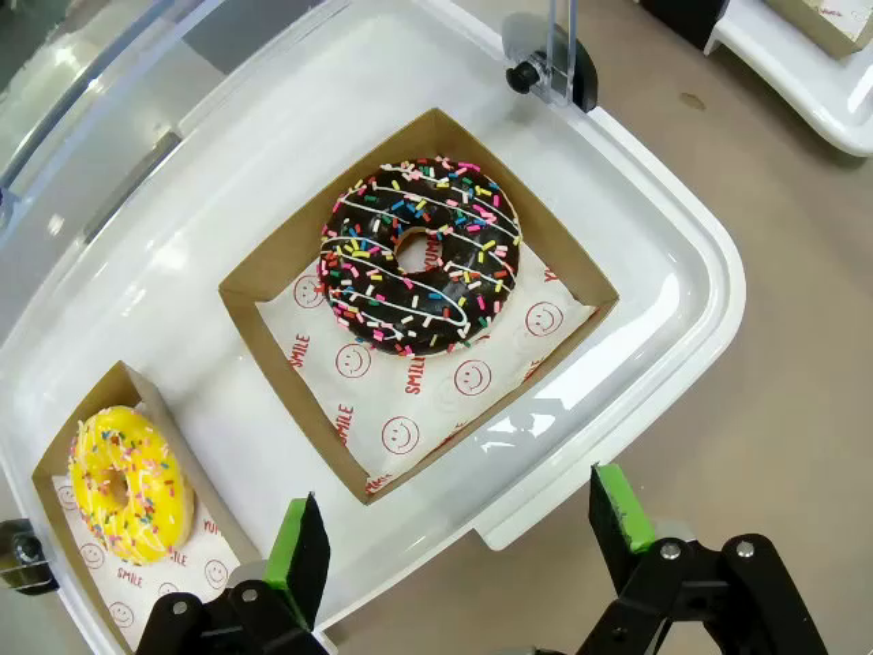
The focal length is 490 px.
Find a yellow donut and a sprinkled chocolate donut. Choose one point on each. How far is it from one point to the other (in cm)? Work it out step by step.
Yellow donut: at (134, 498), depth ≈ 21.9 cm
Sprinkled chocolate donut: at (423, 313), depth ≈ 20.4 cm
Difference in the image plane ≈ 18.3 cm
Depth difference = 21.9 - 20.4 = 1.5 cm
Distance = √(difference in the image plane² + depth difference²) = √(18.3² + 1.5²) = 18.4 cm
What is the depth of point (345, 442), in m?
0.225
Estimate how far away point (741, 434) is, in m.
0.217
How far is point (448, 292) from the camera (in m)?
0.203
